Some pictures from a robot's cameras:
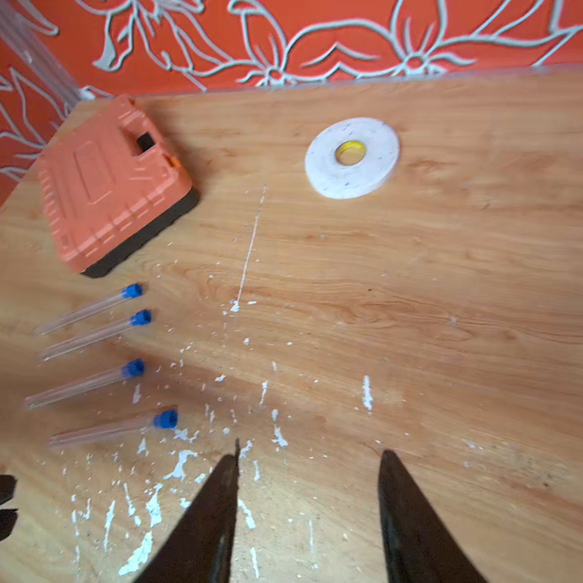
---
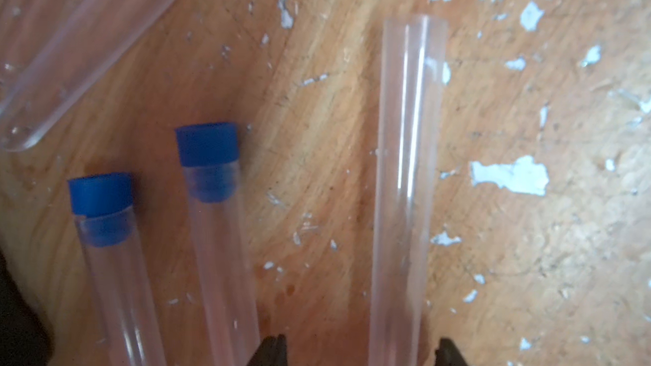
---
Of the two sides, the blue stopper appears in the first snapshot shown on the left.
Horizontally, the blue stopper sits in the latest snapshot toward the left.
